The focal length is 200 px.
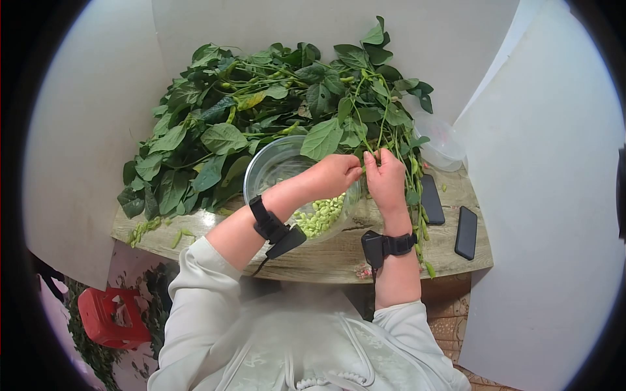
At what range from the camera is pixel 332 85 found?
0.427 m

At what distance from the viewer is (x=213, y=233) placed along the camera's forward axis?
257 millimetres

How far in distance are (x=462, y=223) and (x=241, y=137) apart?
66.4cm

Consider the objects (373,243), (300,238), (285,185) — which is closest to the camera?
(285,185)

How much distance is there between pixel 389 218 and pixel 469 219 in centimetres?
40.0

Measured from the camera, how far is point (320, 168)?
30.1cm

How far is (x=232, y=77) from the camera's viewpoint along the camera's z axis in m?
0.466

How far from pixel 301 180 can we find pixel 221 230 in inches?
5.51

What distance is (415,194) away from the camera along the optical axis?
462mm

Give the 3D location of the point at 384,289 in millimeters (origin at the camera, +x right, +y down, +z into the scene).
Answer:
(113, 185, 348)

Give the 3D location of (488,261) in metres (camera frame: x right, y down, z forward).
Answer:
(0.527, 0.219, 0.466)

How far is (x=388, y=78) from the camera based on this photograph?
56.5cm

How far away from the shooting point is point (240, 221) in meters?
0.263

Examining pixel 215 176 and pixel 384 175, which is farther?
pixel 215 176

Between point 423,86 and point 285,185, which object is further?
point 423,86

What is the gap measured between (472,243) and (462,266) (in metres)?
0.083

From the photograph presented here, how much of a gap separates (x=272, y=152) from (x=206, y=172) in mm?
159

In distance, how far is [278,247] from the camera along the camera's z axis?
1.022 ft

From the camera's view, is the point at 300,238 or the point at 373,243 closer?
the point at 300,238

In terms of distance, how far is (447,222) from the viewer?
509mm

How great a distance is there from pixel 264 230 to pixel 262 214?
0.023m

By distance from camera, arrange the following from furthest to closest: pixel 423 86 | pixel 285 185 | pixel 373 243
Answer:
1. pixel 423 86
2. pixel 373 243
3. pixel 285 185

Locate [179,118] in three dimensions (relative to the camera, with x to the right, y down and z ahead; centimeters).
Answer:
(-44.9, -23.1, 45.6)
